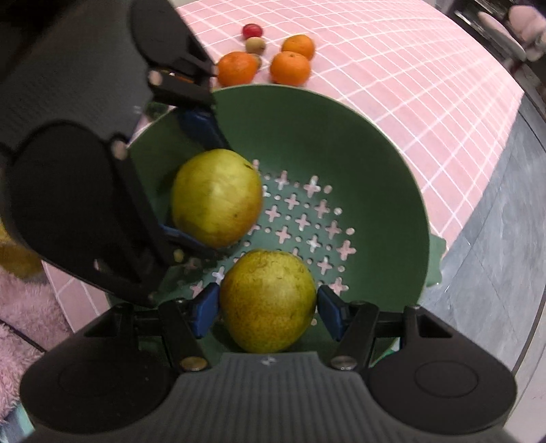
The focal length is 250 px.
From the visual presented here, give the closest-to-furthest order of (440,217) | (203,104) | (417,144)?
(203,104) < (440,217) < (417,144)

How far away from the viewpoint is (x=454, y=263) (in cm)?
67.1

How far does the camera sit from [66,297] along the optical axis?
195 millimetres

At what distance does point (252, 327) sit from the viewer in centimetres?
12.2

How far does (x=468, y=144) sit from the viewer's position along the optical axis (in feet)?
0.95

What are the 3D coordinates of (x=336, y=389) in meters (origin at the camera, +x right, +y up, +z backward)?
(0.014, -0.033, -0.045)

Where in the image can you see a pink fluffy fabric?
(24, 317)

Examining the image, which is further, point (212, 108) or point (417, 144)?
point (417, 144)

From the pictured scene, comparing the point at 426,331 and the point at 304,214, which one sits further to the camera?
the point at 304,214

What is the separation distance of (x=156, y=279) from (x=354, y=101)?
11.74 inches

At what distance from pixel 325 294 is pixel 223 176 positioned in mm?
92

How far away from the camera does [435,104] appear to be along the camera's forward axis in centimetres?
30.4

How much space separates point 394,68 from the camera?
317mm

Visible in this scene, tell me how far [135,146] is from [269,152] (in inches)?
4.58

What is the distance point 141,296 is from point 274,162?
0.549 ft

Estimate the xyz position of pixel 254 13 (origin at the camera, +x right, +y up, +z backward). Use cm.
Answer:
(-2.8, 38.7, -33.5)

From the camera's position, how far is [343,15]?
0.36m

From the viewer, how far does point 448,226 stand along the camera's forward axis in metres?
0.25
